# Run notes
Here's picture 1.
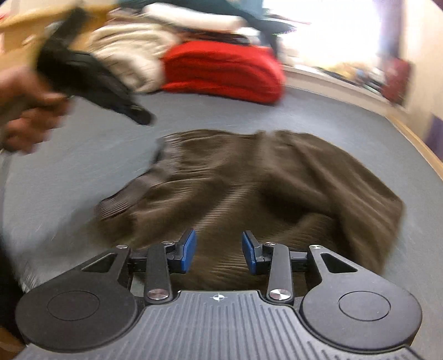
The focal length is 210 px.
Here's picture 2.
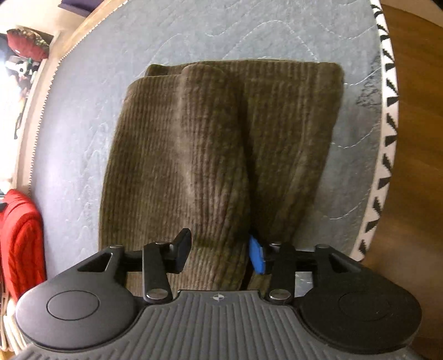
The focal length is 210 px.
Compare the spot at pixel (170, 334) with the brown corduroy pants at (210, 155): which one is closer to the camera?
Going with the spot at pixel (170, 334).
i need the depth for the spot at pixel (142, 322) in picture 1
Roughly 4.4 centimeters.
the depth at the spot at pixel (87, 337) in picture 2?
The depth is 3.3 centimeters.
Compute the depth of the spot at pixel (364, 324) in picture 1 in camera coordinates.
Around 3.9 centimeters.
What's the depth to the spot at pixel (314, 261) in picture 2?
The depth is 7.9 centimeters.
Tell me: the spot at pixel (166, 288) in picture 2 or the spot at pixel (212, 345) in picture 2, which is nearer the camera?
The spot at pixel (212, 345) in picture 2, it seems.
